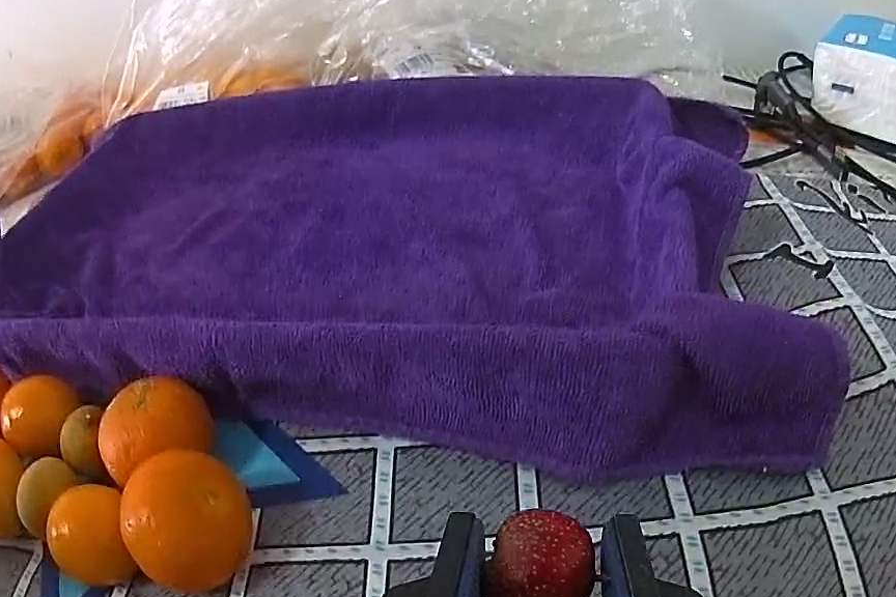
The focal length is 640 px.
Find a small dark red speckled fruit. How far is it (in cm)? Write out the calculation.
Location: (538, 574)
Edges: (494, 553), (591, 589)
Apparent span = sqrt((591 - 494)^2 + (589 - 553)^2) = 103 px
Physical span ≈ 1.8 cm
Distance from the camera = focal length * physical span / apparent span = 640 * 1.8 / 103 = 11.2 cm
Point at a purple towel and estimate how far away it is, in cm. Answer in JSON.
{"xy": [486, 266], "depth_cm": 24.6}
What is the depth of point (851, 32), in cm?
34.7
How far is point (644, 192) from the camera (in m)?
0.25
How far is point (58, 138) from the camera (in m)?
0.36
